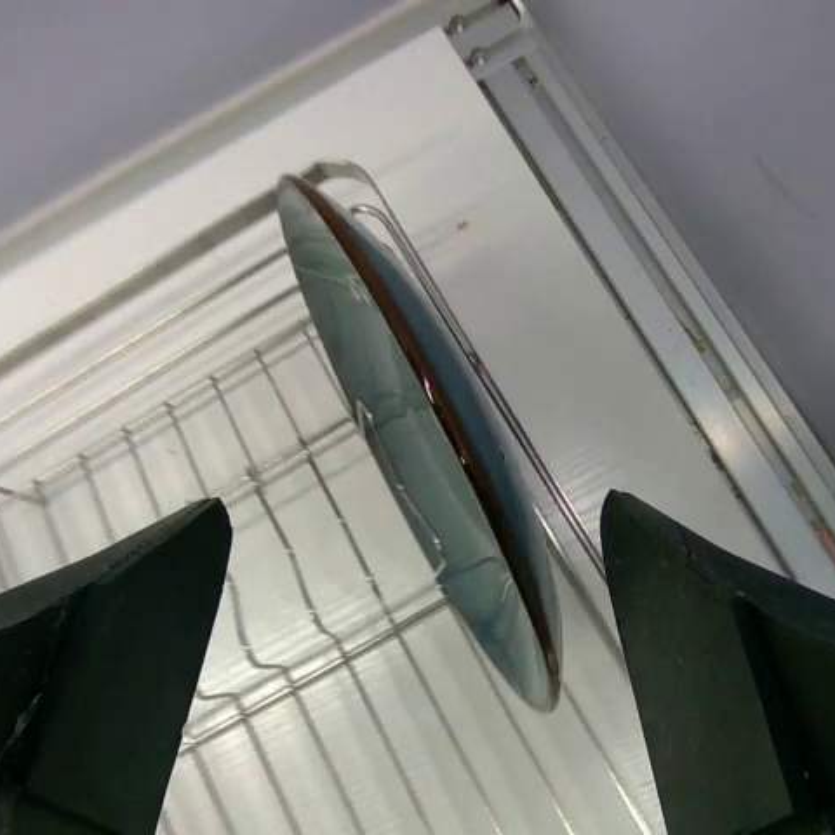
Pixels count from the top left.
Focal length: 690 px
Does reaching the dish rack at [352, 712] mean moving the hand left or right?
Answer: left
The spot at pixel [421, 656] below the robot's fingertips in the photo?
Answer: yes
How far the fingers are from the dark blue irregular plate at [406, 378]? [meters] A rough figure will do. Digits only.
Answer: 0.04
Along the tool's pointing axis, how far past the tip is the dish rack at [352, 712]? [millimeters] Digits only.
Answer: 34
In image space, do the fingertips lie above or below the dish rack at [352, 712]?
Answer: above
